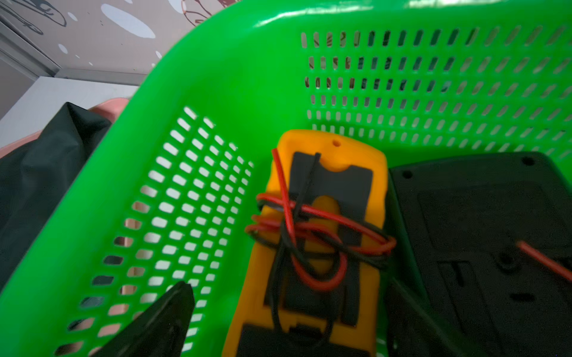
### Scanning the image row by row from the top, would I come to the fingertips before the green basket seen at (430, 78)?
no

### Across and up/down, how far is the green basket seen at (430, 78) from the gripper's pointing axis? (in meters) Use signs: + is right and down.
0.074, -0.084

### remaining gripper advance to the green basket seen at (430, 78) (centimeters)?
5.3

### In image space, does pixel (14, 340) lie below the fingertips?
yes

